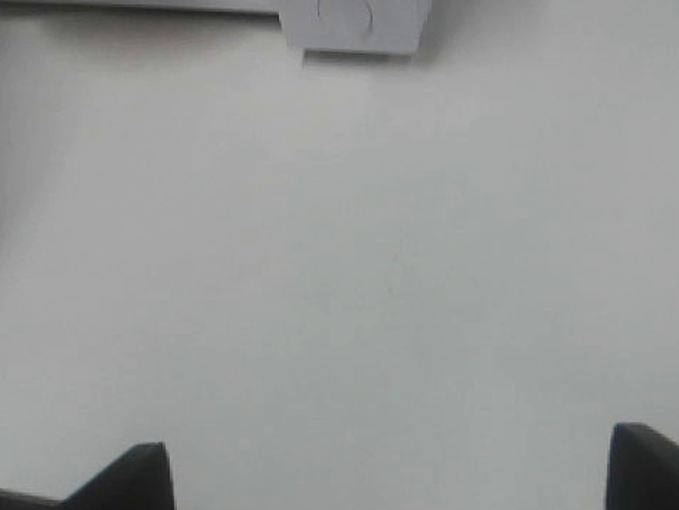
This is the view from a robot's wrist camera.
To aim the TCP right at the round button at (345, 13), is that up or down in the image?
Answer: up
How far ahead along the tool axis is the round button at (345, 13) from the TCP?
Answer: roughly 15.7 inches
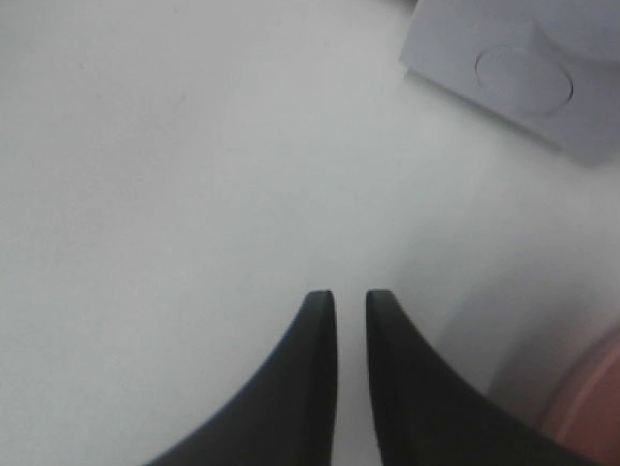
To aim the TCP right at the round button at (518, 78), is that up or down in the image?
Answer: up
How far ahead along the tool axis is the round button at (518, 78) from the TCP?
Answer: roughly 3.4 inches
